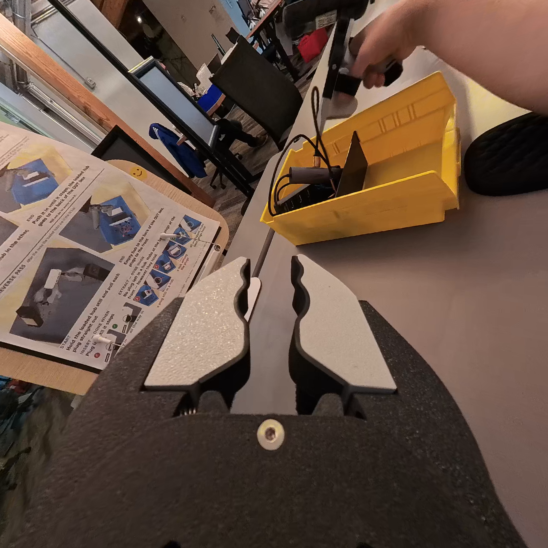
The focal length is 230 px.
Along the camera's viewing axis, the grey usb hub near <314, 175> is 41.8 cm out.
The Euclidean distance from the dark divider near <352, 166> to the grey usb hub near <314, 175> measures 7.3 cm.
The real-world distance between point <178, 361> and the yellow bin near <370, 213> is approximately 34.4 cm.
